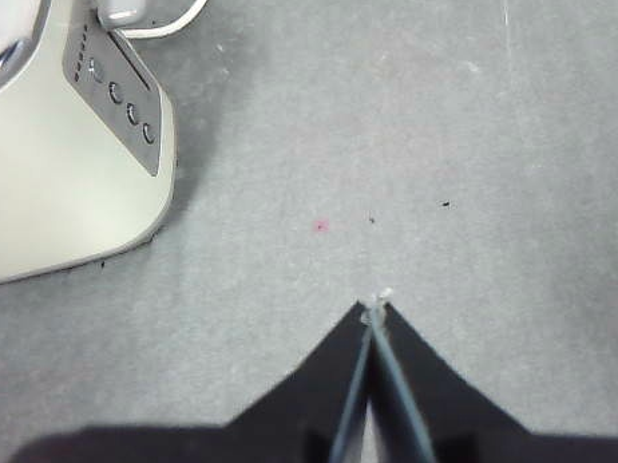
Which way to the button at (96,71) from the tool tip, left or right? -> left
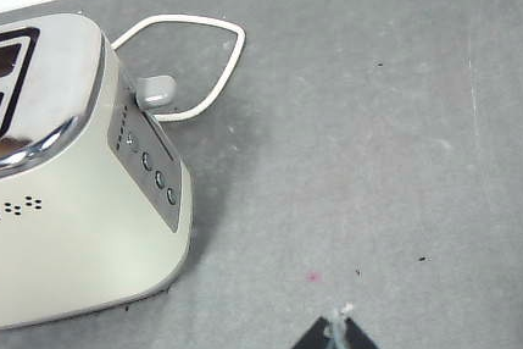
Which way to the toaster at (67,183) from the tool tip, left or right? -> left
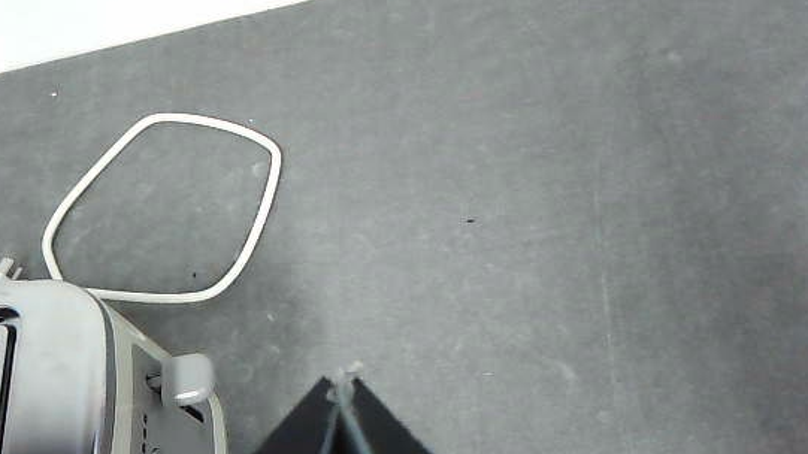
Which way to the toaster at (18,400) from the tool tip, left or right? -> left
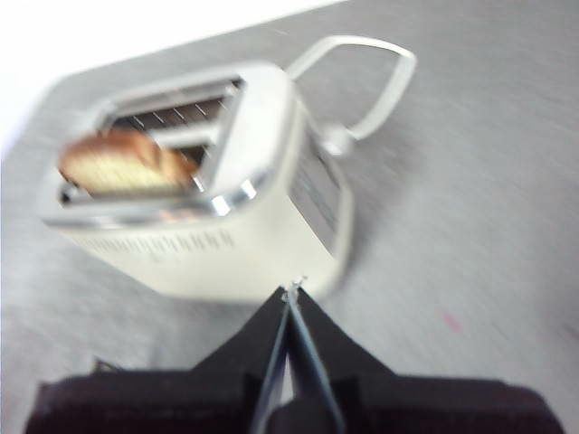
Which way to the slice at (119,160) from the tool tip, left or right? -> left
